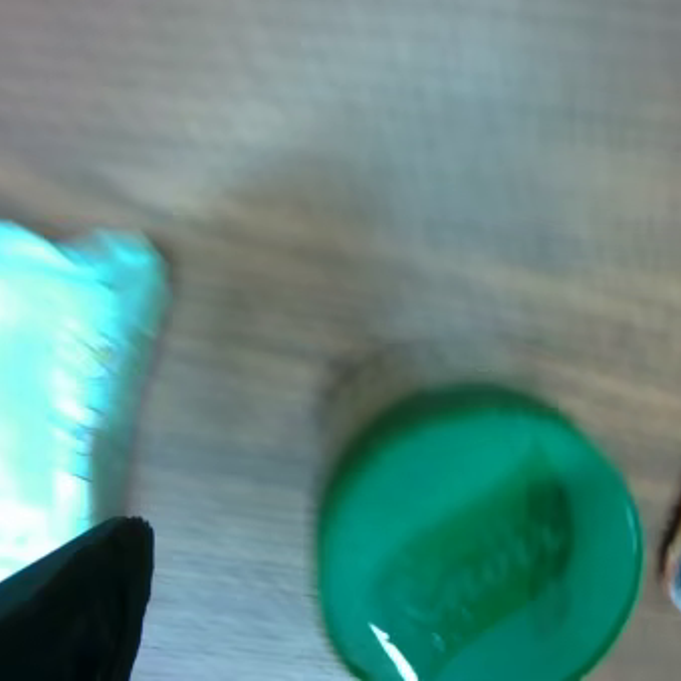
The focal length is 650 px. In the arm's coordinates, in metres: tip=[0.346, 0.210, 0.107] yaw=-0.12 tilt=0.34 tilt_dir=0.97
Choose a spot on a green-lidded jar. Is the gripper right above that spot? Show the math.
Green-lidded jar: pixel (481, 539)
Going straight down, the gripper lands at: (399, 483)
Error right in the picture ≈ 0.016 m
Error up in the picture ≈ -0.012 m
Picture right, in the arm's axes = (cos(yaw), sin(yaw)) = (cos(-0.12), sin(-0.12)) = (0.993, -0.120)
Picture up, in the arm's axes = (-sin(yaw), cos(yaw)) = (0.120, 0.993)
Move = error right * picture right + error up * picture up = 0.016 * (0.993, -0.120) + (-0.012) * (0.120, 0.993) = (0.014, -0.014) m
New position = tip + move = (0.346, 0.210) + (0.014, -0.014) = (0.360, 0.196) m
Length of the move = sqrt(0.014^2 + (-0.014)^2) = 0.01980 m
Lined up (within 0.02 m)? 0.01980 < 0.02, so yes
